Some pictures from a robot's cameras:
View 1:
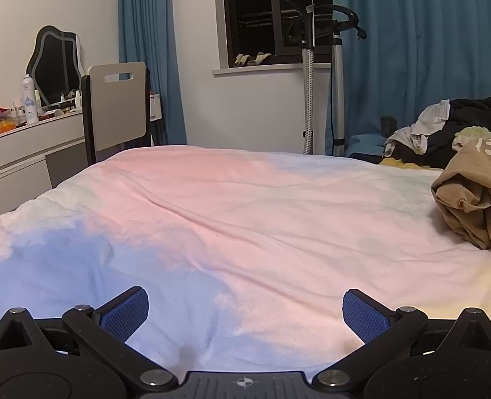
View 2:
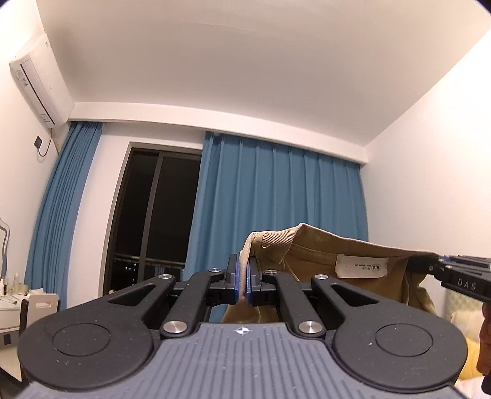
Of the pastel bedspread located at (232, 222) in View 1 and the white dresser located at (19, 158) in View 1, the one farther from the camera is the white dresser.
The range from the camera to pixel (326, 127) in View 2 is 204.8 cm.
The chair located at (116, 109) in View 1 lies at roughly 111.2 cm from the camera.
